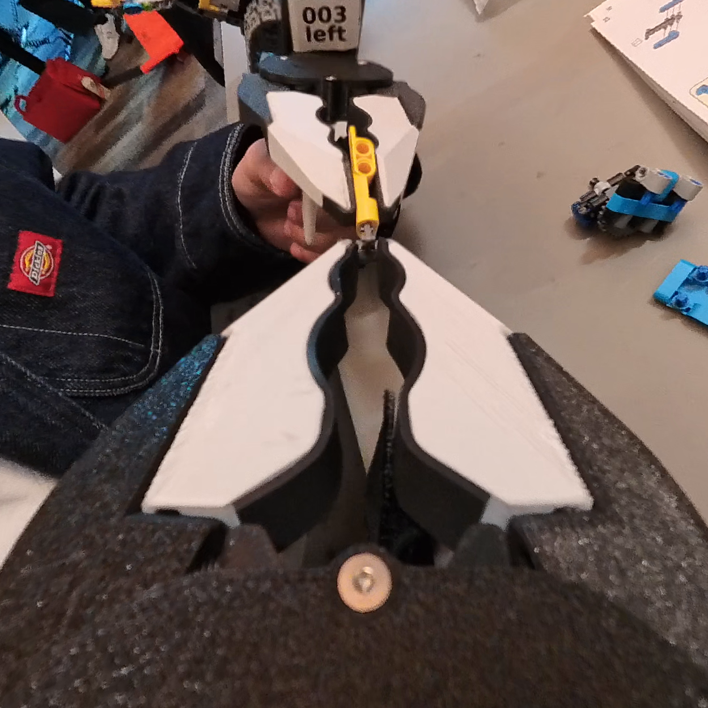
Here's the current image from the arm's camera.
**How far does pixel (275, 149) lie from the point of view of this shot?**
Its depth is about 176 mm.

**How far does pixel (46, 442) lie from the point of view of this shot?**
Its depth is about 244 mm.

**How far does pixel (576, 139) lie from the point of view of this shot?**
Its depth is about 262 mm.

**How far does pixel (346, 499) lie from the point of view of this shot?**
Its depth is about 291 mm.

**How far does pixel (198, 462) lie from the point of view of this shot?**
Its depth is about 73 mm.

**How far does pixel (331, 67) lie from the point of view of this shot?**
Its depth is about 230 mm.

